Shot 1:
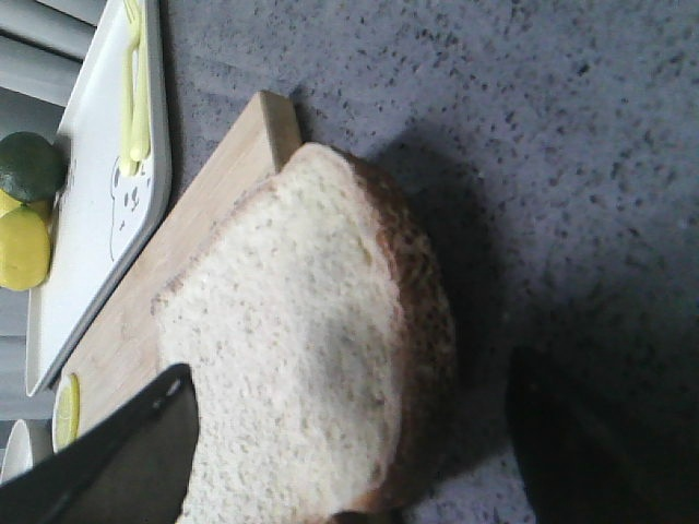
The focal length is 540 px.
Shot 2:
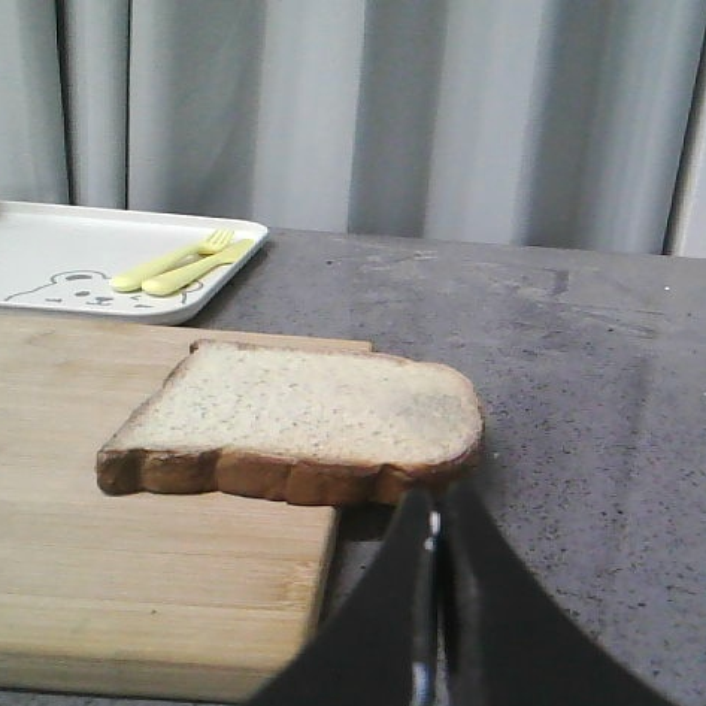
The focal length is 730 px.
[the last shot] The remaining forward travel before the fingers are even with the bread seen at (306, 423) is 6.5 in.
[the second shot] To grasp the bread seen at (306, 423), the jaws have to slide left.
